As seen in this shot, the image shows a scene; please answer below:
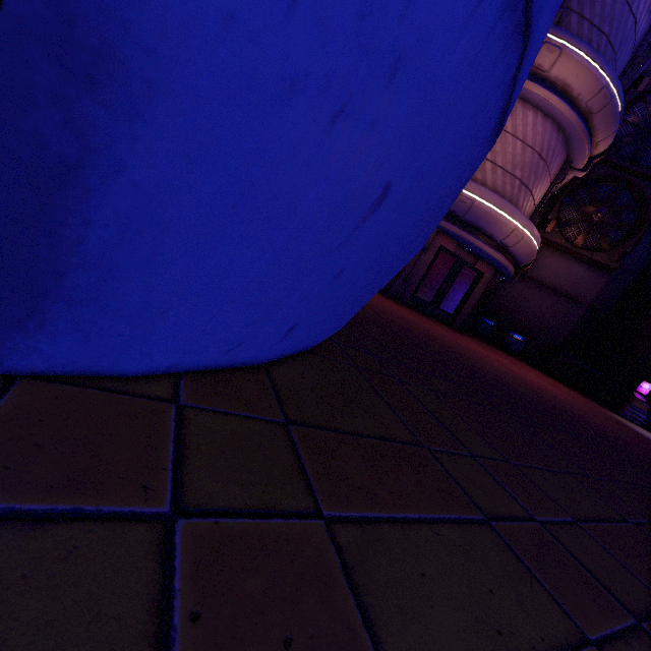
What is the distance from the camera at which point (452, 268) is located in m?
12.8

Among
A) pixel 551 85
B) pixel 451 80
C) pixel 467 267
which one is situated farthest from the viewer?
pixel 467 267

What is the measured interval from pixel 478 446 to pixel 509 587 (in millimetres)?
1203

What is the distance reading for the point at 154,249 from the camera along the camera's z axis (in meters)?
0.80

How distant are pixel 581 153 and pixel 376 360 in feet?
45.8

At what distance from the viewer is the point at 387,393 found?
233 cm

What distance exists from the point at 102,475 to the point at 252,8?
1.04 m

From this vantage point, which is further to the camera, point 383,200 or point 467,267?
point 467,267

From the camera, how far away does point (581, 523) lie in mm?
1886

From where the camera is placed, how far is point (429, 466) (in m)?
1.63

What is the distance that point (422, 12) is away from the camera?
793mm

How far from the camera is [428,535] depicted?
116 cm

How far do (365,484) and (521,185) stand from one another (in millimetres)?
13438

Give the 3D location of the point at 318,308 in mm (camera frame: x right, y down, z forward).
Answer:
(-31, -79, 1536)

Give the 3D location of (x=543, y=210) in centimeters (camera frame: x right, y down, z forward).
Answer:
(1171, -620, 1747)

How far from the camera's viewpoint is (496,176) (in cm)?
1123

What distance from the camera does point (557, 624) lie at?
107 cm

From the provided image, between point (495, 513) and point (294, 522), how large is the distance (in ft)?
3.65

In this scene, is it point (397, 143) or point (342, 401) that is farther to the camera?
point (342, 401)

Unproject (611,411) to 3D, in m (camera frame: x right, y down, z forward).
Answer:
(12.57, 3.77, 14.29)

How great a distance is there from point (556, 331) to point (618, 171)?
8.11 meters

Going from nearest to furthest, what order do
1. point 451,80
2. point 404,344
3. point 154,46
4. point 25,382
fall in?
point 154,46
point 25,382
point 451,80
point 404,344

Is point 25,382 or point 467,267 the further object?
point 467,267
